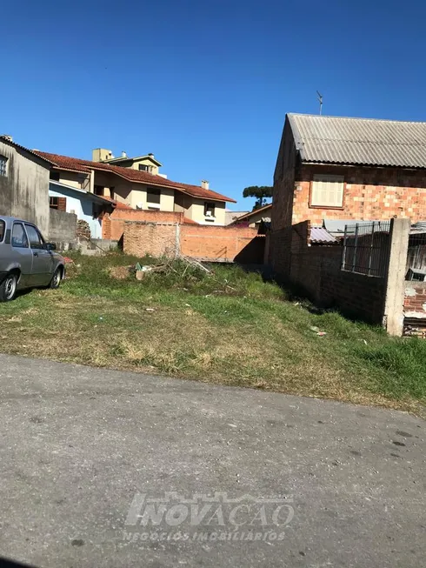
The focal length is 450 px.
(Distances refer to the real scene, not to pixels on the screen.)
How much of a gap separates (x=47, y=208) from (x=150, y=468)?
22.6m

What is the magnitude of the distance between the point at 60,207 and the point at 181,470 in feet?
89.4

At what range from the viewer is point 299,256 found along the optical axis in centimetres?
1638

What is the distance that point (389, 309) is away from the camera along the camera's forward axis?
8.51 meters

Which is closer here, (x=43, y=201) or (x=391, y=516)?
(x=391, y=516)

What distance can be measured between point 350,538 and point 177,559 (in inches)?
39.4

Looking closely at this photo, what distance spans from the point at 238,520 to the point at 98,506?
83cm

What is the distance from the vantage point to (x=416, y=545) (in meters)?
2.57

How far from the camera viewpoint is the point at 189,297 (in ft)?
40.1

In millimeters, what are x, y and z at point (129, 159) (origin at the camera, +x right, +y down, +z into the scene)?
(-8804, -13046, 47531)

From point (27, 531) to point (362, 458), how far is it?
97.3 inches

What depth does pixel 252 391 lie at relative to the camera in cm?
499

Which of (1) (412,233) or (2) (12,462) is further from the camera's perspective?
(1) (412,233)

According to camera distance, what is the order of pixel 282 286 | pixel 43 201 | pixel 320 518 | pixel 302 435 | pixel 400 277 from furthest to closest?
pixel 43 201 → pixel 282 286 → pixel 400 277 → pixel 302 435 → pixel 320 518

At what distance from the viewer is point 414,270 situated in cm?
884

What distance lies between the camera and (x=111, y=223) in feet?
104

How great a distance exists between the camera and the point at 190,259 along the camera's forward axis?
56.4ft

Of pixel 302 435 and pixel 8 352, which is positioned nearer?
pixel 302 435

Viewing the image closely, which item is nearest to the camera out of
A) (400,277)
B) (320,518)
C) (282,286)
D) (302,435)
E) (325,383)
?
(320,518)

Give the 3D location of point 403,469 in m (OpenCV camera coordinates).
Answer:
(1.48, 1.43, 3.51)

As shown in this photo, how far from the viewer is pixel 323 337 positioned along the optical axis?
320 inches

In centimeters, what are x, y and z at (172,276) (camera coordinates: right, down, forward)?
(-136, -26, 1526)

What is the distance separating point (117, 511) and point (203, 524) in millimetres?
499
